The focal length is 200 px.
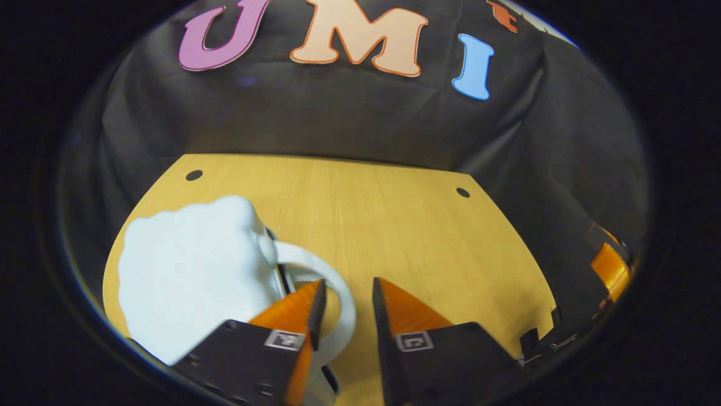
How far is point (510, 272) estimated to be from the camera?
37.2cm

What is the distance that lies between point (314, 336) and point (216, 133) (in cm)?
63.6

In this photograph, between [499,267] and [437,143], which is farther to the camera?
[437,143]

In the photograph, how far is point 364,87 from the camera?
0.43 meters

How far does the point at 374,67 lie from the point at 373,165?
345 mm

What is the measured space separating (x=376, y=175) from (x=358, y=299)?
40.6 cm

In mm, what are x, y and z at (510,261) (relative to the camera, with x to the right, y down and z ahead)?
(407, 177, 403)

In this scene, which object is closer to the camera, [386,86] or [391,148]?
[386,86]

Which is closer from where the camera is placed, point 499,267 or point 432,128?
point 499,267

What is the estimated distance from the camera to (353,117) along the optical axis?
498mm

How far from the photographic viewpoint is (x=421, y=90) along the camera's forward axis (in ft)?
1.48

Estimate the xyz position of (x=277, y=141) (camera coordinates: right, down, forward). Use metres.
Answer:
(-0.241, -0.205, 0.518)

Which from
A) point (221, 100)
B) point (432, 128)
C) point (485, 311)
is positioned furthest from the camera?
point (432, 128)

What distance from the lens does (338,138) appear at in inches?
21.44

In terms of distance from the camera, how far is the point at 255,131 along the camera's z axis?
0.48 metres

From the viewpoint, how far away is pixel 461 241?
0.43 meters

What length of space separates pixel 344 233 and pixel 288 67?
1.536ft

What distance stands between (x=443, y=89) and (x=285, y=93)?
1.440 feet

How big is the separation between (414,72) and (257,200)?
1.777ft

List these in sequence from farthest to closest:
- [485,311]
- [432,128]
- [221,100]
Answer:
[432,128] → [221,100] → [485,311]

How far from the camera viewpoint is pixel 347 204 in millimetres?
458

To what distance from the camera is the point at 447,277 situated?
1.129ft

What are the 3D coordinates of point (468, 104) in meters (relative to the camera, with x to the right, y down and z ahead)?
(0.344, -0.352, 0.489)
